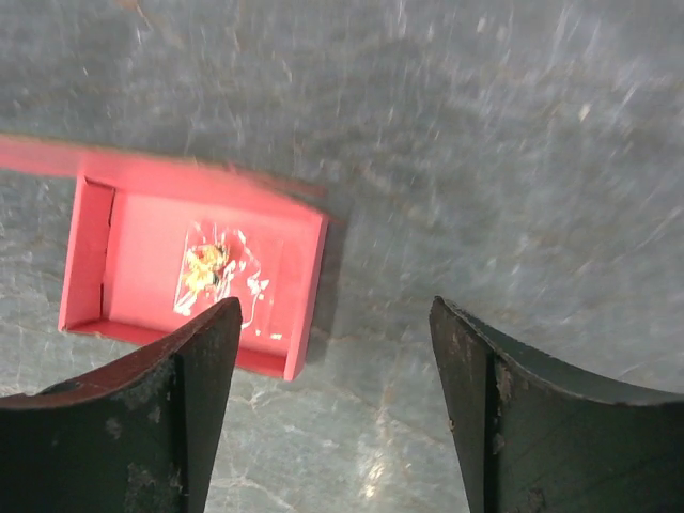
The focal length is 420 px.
the box at (136, 202) depth along approach from fingertips:
4in.
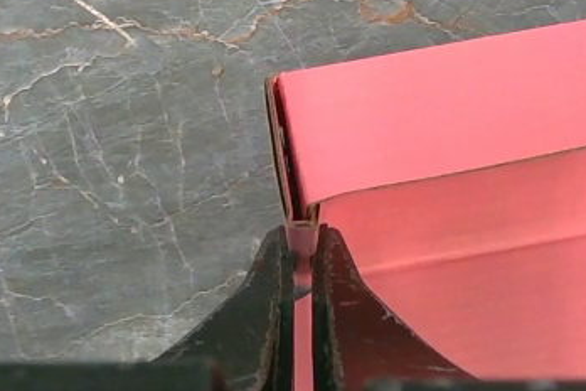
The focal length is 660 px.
the box at (529, 187) depth along approach from fingertips:
1in.
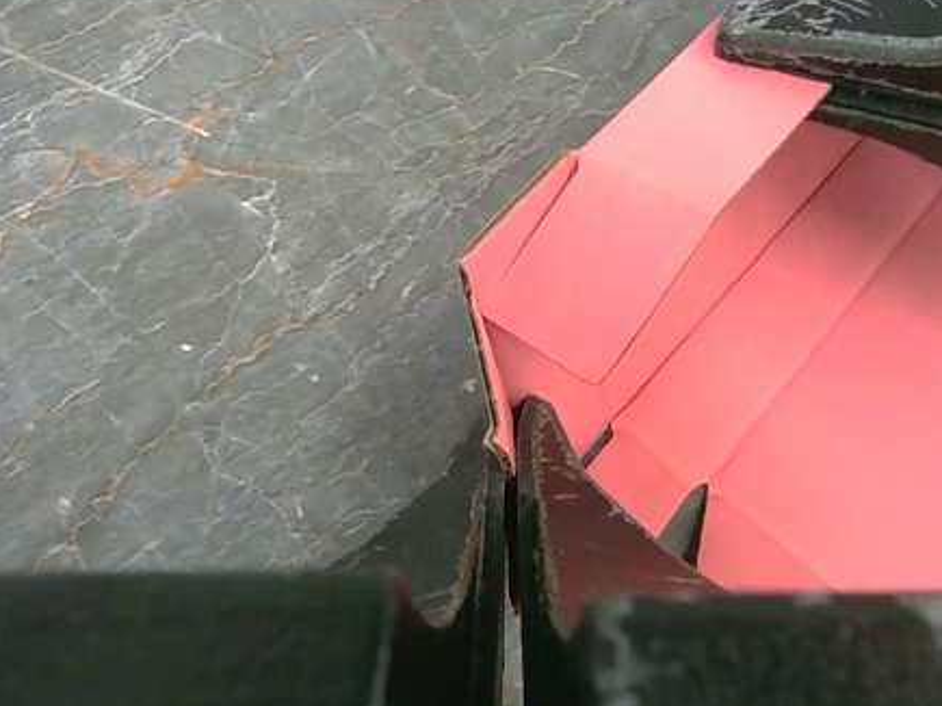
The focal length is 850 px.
the paper box at (921, 390) depth along approach from fingertips:
1in.
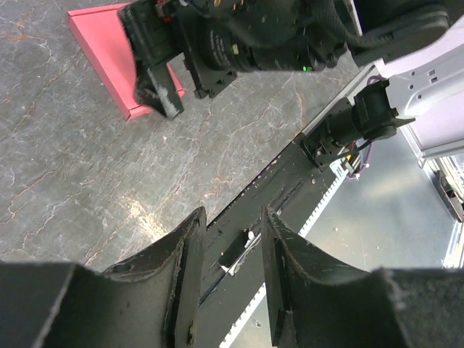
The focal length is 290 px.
the pink-red box at (96, 27) depth along approach from fingertips:
10in.
